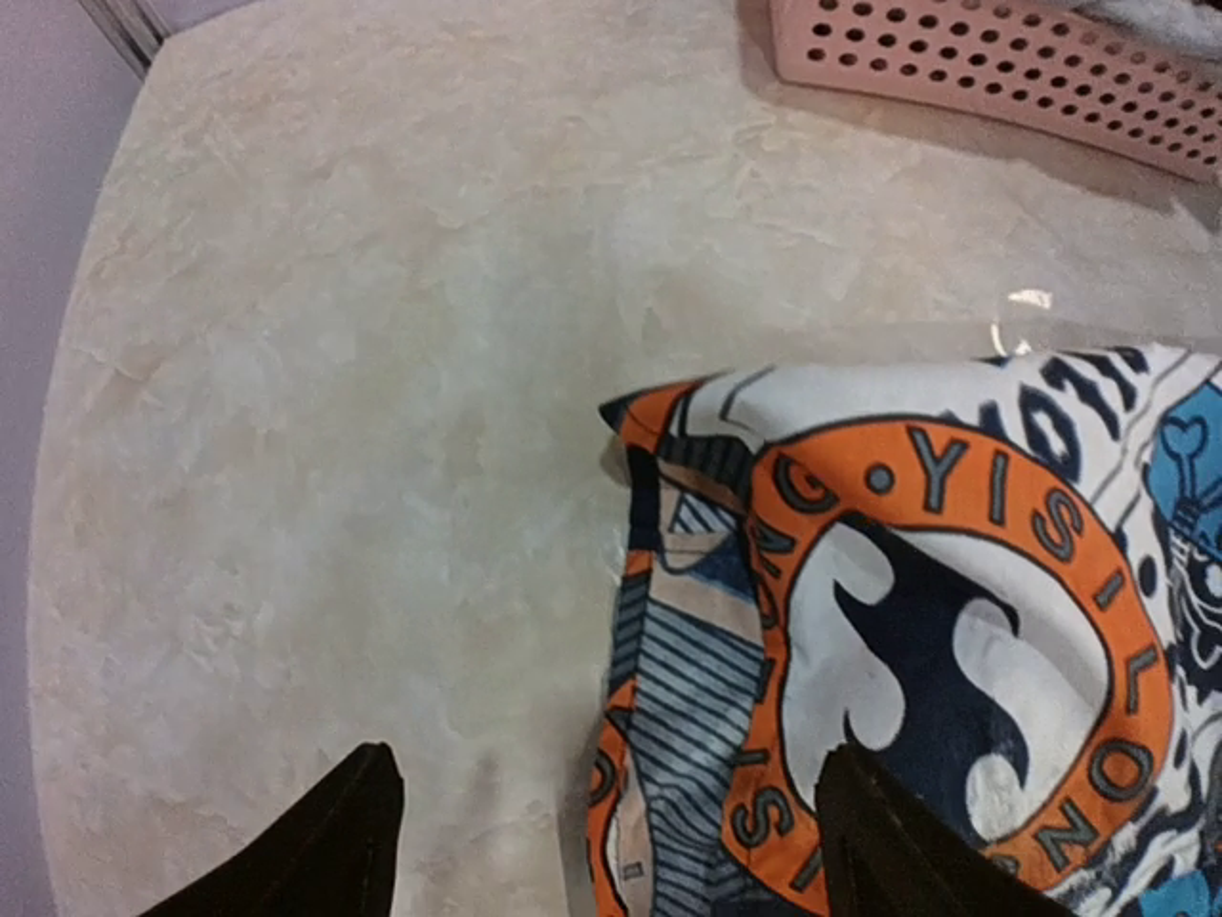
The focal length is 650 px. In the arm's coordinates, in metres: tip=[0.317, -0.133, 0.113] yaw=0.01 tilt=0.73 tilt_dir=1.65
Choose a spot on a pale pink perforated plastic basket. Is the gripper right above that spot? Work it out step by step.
Pale pink perforated plastic basket: pixel (1020, 62)
Where the gripper would land: (629, 712)
Error right in the image ≈ 0.182 m
Error up in the image ≈ 0.251 m
Image right, in the arm's axes = (cos(yaw), sin(yaw)) = (cos(0.01), sin(0.01)) = (1.000, 0.010)
Image up, in the arm's axes = (-sin(yaw), cos(yaw)) = (-0.010, 1.000)
Move = error right * image right + error up * image up = 0.182 * (1.000, 0.010) + 0.251 * (-0.010, 1.000) = (0.179, 0.253) m
Target = tip + move = (0.317, -0.133) + (0.179, 0.253) = (0.496, 0.120) m
Distance to move = sqrt(0.179^2 + 0.253^2) = 0.310 m
Lined up (within 0.02 m)? 0.310 >= 0.02, so no
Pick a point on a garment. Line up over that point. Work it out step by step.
Garment: pixel (951, 568)
Where the gripper would land: (629, 712)
Error right in the image ≈ 0.083 m
Error up in the image ≈ 0.037 m
Image right, in the arm's axes = (cos(yaw), sin(yaw)) = (cos(0.01), sin(0.01)) = (1.000, 0.010)
Image up, in the arm's axes = (-sin(yaw), cos(yaw)) = (-0.010, 1.000)
Move = error right * image right + error up * image up = 0.083 * (1.000, 0.010) + 0.037 * (-0.010, 1.000) = (0.083, 0.038) m
Target = tip + move = (0.317, -0.133) + (0.083, 0.038) = (0.400, -0.095) m
Distance to move = sqrt(0.083^2 + 0.038^2) = 0.091 m
Lined up before the move (within 0.02 m)? 0.091 >= 0.02, so no
